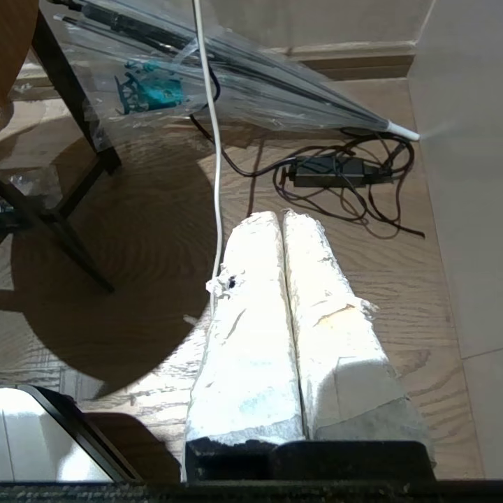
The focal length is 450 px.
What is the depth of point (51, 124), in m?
0.897
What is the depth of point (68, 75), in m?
0.588
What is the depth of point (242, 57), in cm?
67.0
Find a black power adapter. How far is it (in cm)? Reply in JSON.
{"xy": [321, 172], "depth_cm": 77.2}
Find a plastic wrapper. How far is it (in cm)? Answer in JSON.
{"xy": [131, 47], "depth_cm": 65.1}
